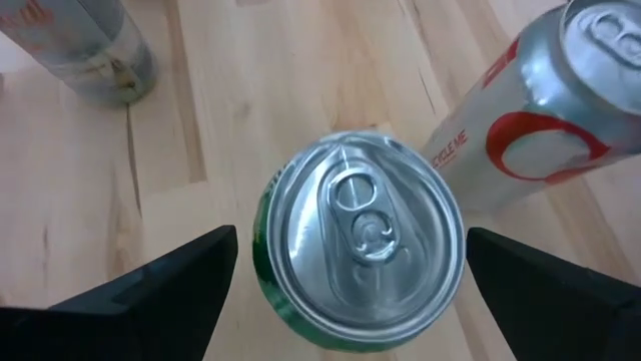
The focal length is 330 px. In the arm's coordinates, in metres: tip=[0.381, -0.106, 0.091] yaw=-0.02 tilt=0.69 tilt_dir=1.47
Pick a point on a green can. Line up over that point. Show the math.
Green can: at (361, 242)
Spot straight below the gripper: (353, 240)
Error right in the picture ≈ -0.002 m
Error up in the picture ≈ -0.006 m
Picture right, in the arm's axes = (cos(yaw), sin(yaw)) = (cos(-0.02), sin(-0.02)) = (1.000, -0.020)
Picture up, in the arm's axes = (-sin(yaw), cos(yaw)) = (0.020, 1.000)
Move = error right · picture right + error up · picture up = -0.002 · (1.000, -0.020) + (-0.006) · (0.020, 1.000) = (-0.002, -0.006) m
Goal = tip + move = (0.381, -0.106) + (-0.002, -0.006) = (0.379, -0.112) m
Distance to move = √((-0.002)² + (-0.006)²) = 0.006 m
Lined up before moving (within 0.02 m)? 0.006 < 0.02, so yes
